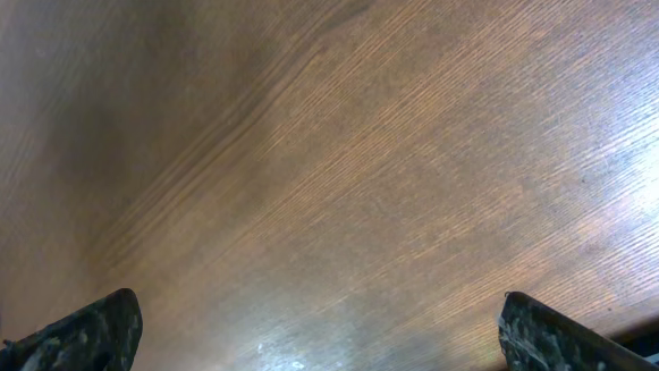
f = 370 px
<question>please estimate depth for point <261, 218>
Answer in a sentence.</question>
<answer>Point <261, 218> sits 14.0 inches from the camera.</answer>
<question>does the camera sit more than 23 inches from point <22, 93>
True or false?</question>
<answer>False</answer>
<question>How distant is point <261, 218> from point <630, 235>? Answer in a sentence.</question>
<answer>Measured in 3D, the distance from point <630, 235> to point <261, 218> is 11.5 inches.</answer>
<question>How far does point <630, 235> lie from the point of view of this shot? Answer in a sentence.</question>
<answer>Point <630, 235> is at a depth of 10.3 inches.</answer>
